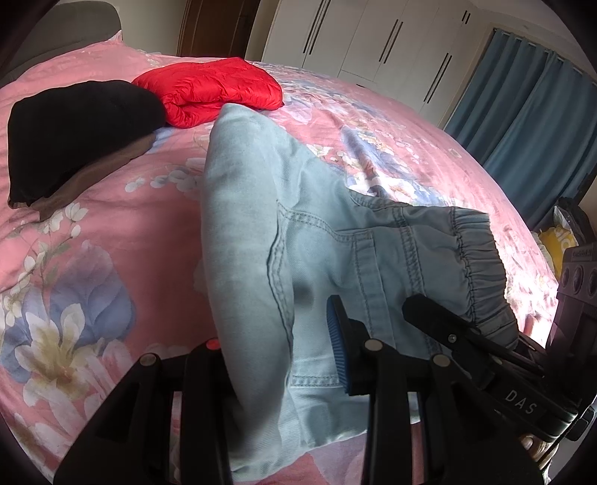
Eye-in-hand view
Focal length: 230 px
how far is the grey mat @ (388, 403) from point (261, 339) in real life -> I can't spot any grey mat.
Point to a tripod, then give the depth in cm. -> I can't see the tripod here.
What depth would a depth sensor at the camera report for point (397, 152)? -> About 44 centimeters.
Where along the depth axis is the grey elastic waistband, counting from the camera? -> About 11 centimeters.
